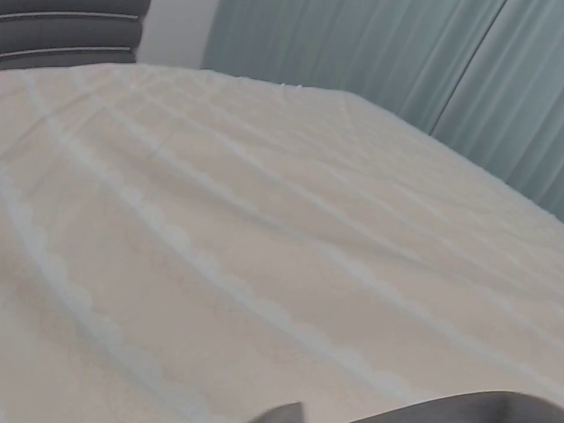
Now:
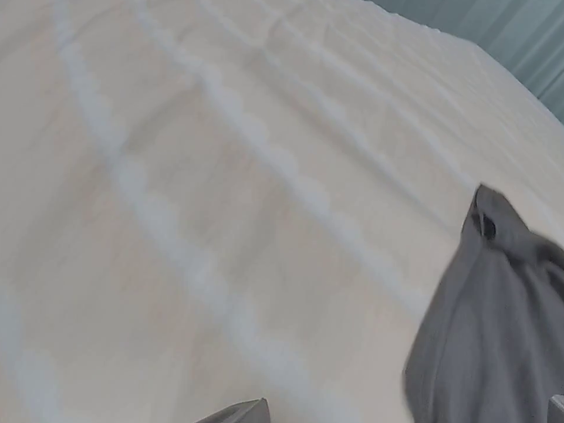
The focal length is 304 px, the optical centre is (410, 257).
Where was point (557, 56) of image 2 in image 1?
[441, 87]
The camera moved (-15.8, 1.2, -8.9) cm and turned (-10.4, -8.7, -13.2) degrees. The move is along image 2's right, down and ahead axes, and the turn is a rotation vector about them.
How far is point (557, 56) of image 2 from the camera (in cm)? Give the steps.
Same point in image 1: (441, 87)
Lens distortion: too large to triangulate
Depth ~ 114.5 cm
